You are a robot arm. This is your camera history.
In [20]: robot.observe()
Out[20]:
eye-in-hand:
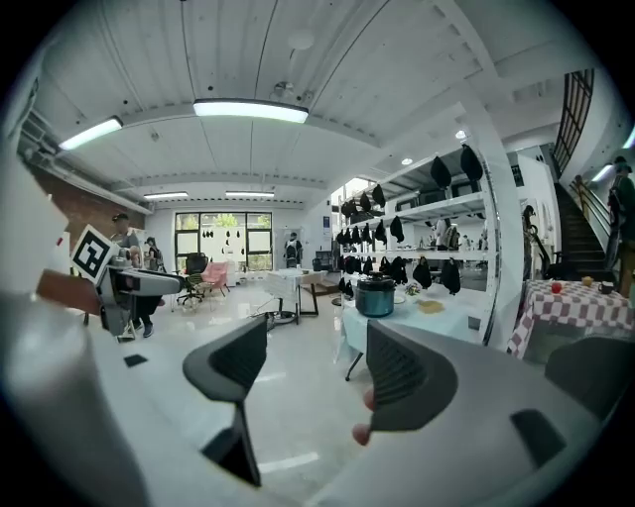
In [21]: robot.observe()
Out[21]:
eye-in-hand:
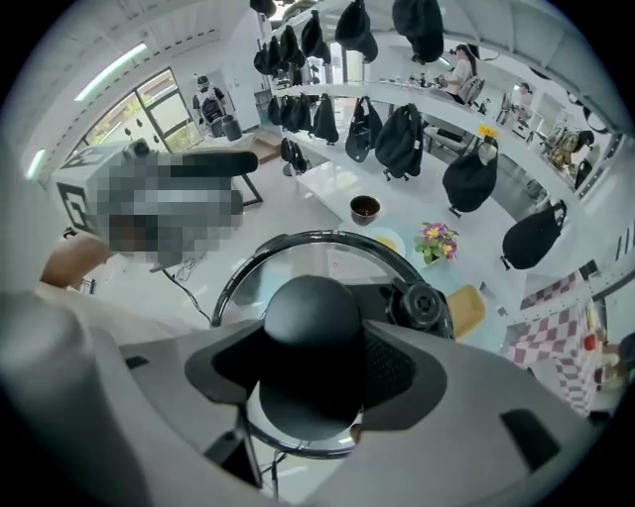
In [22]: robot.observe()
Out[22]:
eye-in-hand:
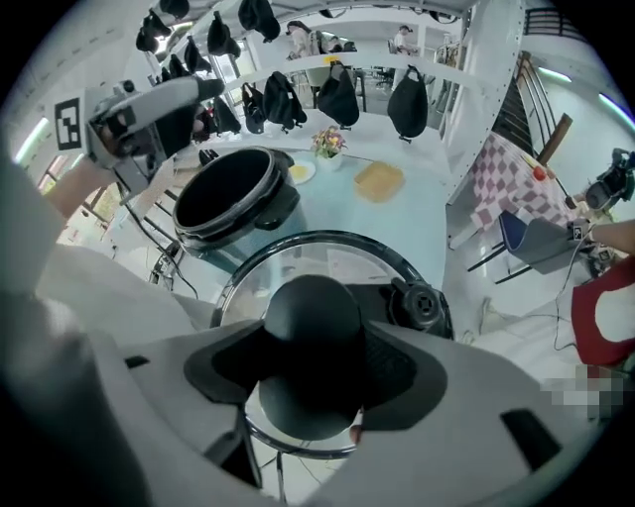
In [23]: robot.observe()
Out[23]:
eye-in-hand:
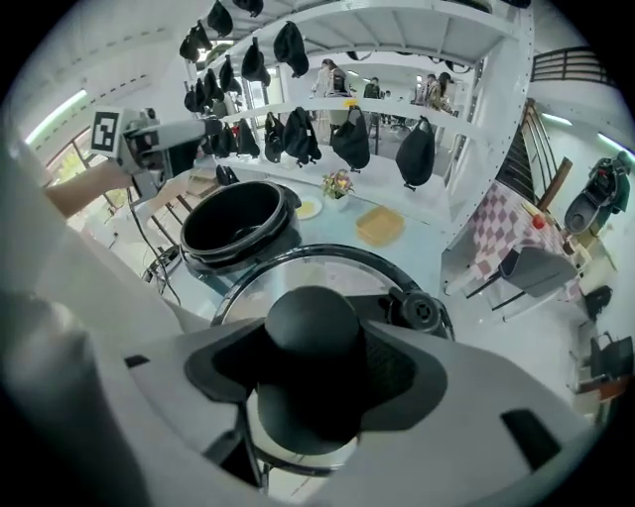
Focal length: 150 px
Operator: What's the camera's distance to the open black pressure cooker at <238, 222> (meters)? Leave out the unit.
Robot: 0.4
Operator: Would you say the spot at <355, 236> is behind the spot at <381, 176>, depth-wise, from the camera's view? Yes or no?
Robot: No
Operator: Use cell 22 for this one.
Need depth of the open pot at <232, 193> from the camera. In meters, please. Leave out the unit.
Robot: 0.3
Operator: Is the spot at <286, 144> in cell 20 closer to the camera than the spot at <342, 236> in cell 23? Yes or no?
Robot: No
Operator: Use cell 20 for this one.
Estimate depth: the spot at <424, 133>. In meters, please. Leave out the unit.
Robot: 1.5
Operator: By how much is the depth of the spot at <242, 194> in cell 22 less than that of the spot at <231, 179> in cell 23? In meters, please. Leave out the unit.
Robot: 0.9
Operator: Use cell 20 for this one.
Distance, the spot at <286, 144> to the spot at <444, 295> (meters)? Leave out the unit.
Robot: 3.0
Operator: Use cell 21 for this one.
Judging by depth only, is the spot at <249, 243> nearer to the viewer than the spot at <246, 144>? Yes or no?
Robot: No
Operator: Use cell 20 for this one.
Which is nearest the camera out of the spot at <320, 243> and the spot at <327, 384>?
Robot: spot at <327, 384>
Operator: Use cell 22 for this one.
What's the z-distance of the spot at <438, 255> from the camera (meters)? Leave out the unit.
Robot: 0.3
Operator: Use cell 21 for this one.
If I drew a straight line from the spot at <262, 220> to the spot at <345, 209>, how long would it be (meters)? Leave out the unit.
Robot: 0.9
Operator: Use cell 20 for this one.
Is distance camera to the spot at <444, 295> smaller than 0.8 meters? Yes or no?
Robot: No
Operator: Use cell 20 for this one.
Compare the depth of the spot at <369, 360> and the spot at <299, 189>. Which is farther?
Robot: spot at <299, 189>
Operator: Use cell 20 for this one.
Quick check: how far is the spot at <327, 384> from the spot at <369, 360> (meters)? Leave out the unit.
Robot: 1.4
